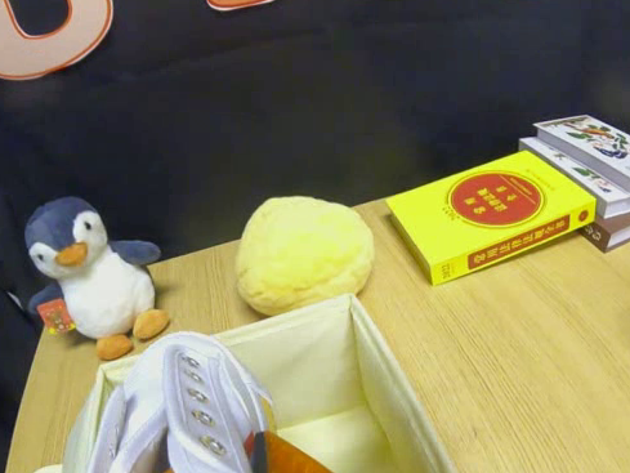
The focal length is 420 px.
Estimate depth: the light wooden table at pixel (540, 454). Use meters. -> About 0.295m.
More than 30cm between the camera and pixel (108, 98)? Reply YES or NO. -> YES.
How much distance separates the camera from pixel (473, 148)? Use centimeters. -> Depth: 77.7cm.
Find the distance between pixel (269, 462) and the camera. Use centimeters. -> That's 11.2cm.
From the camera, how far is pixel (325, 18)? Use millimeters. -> 596mm.
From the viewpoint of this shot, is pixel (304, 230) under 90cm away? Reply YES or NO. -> YES.
